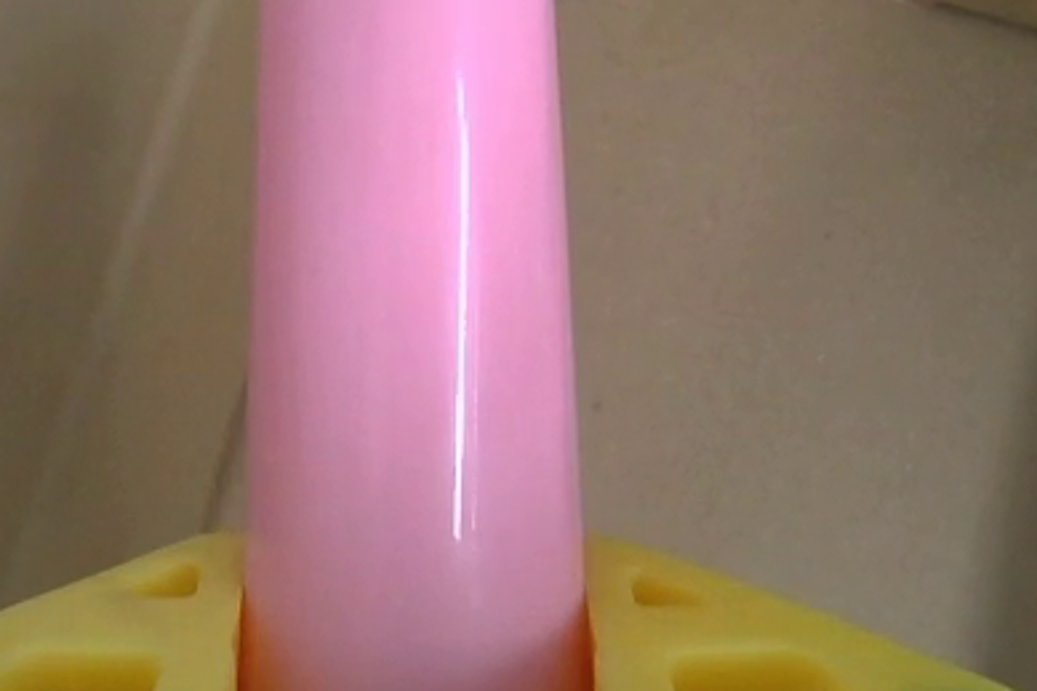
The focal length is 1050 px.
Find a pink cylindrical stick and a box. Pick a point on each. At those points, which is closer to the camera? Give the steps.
Pink cylindrical stick: at (414, 670), depth ≈ 6.9 cm
Box: at (817, 374), depth ≈ 19.4 cm
Comparison: 6.9 < 19.4
Answer: pink cylindrical stick
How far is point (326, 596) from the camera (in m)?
0.071
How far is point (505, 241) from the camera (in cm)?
7.6
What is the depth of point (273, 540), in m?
0.074
